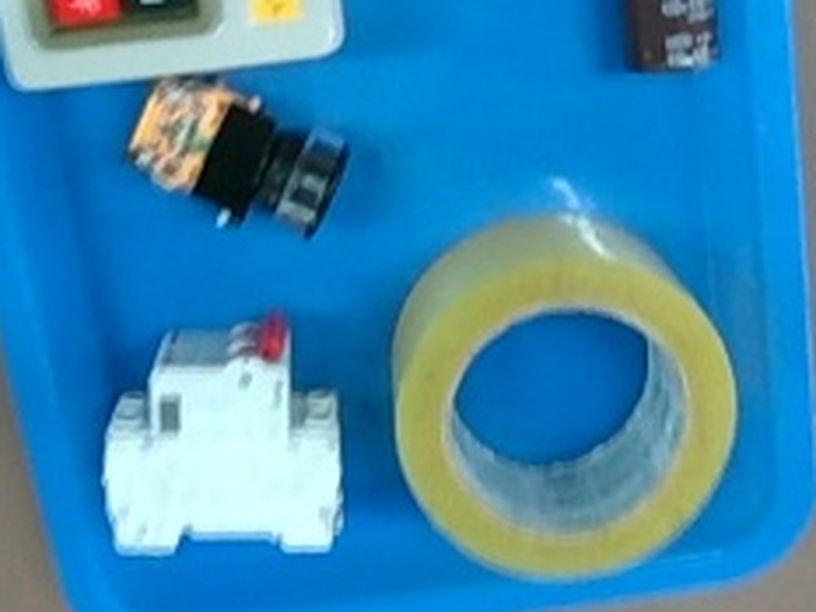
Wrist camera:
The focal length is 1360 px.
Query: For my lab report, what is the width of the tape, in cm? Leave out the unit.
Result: 10.8
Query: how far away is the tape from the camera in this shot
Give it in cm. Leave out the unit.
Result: 45.9
